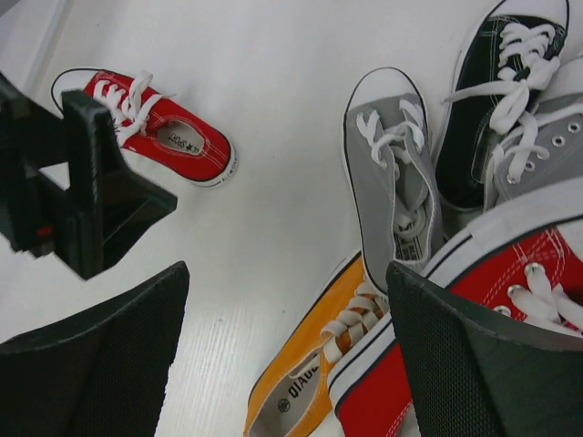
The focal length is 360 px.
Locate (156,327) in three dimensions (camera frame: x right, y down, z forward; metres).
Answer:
(-0.043, 0.034, 0.113)

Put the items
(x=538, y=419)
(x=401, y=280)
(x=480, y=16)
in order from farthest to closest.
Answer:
(x=480, y=16), (x=401, y=280), (x=538, y=419)

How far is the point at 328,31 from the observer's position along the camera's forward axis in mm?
431

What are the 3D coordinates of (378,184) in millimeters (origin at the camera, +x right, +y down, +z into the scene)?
(76, -30, 305)

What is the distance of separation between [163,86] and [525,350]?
1.564 feet

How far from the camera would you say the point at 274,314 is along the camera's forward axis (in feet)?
1.197

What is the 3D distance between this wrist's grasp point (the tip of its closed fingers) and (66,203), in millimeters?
113

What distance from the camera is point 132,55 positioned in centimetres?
46.7

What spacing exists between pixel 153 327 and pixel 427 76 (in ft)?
1.311

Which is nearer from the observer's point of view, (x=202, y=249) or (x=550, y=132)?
(x=550, y=132)

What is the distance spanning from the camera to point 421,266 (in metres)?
0.233

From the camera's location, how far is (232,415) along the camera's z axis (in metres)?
0.348

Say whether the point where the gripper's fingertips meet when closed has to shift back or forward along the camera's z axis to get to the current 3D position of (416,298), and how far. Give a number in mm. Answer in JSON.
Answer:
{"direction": "back", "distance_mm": 37}

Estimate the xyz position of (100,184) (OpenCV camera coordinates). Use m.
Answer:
(-0.091, -0.017, 0.170)

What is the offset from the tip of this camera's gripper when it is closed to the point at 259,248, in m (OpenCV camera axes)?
(-0.031, 0.011, 0.234)

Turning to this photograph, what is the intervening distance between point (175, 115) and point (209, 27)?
0.528 feet

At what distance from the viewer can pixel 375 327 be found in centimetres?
25.5

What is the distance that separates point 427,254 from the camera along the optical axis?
234 mm

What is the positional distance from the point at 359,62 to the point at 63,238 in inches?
14.23

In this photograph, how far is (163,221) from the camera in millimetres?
407

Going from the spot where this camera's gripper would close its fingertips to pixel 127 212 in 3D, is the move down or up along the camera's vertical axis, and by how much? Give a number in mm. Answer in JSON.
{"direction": "up", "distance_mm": 25}

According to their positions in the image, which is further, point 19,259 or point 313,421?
point 19,259

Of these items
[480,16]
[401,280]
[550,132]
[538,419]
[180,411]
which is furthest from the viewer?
[480,16]

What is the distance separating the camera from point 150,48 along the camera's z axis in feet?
1.527

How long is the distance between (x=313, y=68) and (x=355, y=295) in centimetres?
27.1

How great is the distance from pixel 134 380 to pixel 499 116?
0.313 m

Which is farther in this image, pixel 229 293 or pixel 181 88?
pixel 181 88
